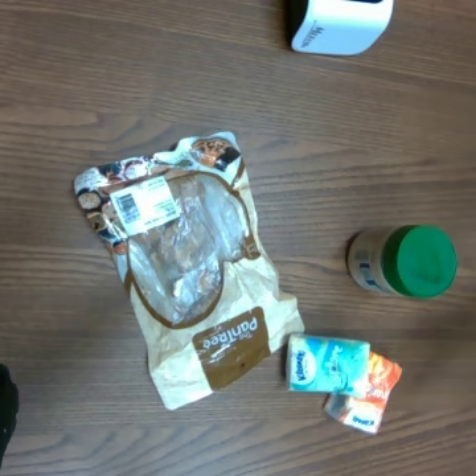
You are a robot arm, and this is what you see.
**Question:** How wide is the jar at (401,258) from the gripper's point of view? In cm, please. Roughly is fine.
**Answer:** 6 centimetres

**Question:** In the real world, how long is the jar at (401,258)? In cm, please. Roughly is fine.
**Answer:** 10 centimetres

**Question:** Camera-to-jar at (401,258) range? In cm, please. Roughly is fine.
**Answer:** 37 centimetres

